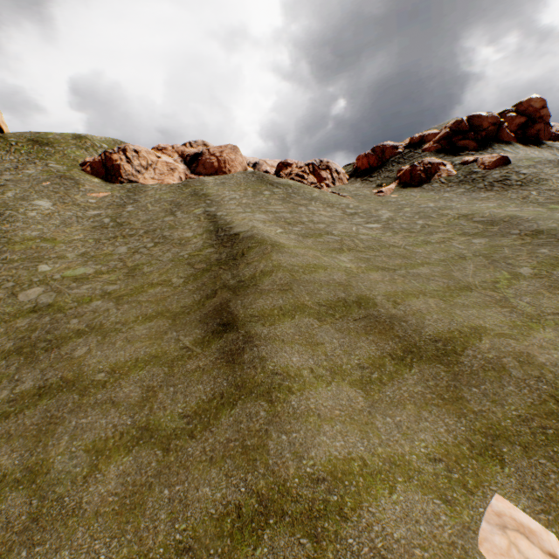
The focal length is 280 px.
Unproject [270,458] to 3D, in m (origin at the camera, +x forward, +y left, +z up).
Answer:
(6.77, 0.22, -4.33)

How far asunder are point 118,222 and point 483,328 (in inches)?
1142

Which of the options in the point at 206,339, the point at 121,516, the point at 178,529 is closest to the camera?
the point at 178,529

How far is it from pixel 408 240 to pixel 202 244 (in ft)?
50.4

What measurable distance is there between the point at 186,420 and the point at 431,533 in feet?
21.1

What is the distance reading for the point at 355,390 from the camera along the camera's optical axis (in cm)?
882

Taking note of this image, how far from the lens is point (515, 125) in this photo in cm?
4378

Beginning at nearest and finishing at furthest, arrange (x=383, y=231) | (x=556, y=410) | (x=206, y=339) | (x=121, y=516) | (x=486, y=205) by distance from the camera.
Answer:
(x=121, y=516) < (x=556, y=410) < (x=206, y=339) < (x=383, y=231) < (x=486, y=205)

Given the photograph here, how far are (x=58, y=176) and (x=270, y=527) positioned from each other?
46.9 meters

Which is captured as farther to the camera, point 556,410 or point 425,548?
point 556,410

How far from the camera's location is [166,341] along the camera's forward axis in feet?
38.6

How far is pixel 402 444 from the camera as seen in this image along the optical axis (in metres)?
7.27

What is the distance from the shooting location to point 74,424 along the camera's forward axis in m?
8.68

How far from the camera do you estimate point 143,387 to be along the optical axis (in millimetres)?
9648

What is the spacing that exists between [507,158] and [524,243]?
21.0 m

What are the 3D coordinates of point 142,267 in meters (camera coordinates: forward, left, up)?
(18.27, 8.93, 0.77)

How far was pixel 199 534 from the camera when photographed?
19.0 ft

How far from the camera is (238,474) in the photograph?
6605mm

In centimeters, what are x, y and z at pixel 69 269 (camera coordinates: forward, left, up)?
(1859, 1397, 67)

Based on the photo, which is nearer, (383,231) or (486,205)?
(383,231)

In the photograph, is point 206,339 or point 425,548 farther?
point 206,339

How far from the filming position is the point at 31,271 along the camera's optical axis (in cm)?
1830

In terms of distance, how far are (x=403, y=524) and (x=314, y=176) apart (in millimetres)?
45711
